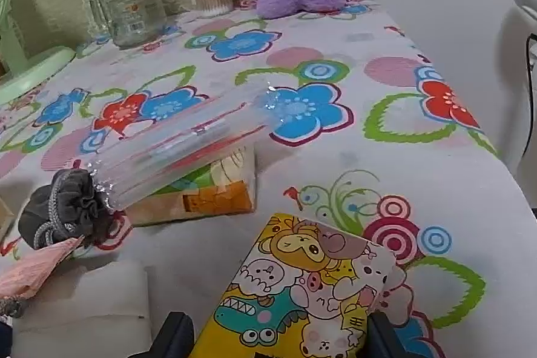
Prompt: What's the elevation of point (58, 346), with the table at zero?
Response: 1.8 centimeters

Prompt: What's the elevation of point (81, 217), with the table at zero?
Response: 2.3 centimeters

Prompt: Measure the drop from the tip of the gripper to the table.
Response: 1.8 centimeters

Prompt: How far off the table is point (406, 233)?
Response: 0.0 centimeters

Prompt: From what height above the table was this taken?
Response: 13.7 centimeters

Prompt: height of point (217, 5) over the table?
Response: 1.5 centimeters

